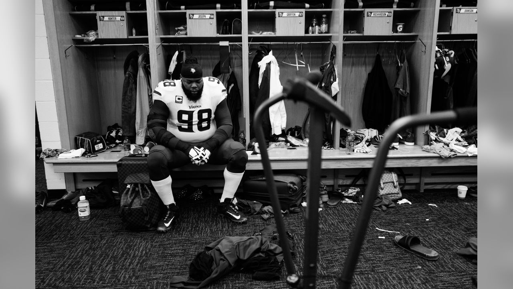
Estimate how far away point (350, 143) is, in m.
3.062
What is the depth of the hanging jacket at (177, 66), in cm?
325.4
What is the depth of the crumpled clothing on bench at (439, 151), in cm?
293.8
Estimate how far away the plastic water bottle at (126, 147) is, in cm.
313.5
